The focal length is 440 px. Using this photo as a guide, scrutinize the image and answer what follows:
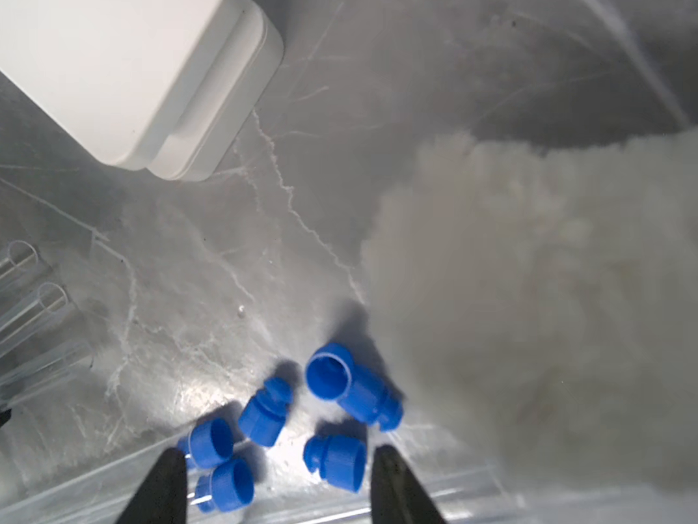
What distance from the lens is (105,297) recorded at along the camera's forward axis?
0.18 meters

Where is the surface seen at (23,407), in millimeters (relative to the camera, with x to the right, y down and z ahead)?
(-158, 66, 193)

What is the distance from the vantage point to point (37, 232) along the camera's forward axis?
18.4cm

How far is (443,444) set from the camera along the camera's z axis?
16.4 cm

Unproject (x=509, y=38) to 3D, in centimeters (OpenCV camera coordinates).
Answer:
(5.1, -6.9, 15.0)

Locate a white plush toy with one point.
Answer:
[601, 281]

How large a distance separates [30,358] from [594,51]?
25.3 cm

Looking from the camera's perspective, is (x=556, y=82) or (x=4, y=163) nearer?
(x=556, y=82)

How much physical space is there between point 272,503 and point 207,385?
0.159 ft

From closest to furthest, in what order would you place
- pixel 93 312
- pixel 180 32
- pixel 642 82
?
pixel 180 32 → pixel 642 82 → pixel 93 312

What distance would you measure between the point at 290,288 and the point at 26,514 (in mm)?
173

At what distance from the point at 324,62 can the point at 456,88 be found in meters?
0.05

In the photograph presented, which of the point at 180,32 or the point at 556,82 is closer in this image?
the point at 180,32

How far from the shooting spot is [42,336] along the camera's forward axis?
7.39 inches

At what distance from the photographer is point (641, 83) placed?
147 millimetres

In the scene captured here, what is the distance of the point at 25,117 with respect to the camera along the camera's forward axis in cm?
18.1

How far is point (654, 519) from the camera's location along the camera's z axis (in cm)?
15.6

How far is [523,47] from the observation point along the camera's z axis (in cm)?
15.0
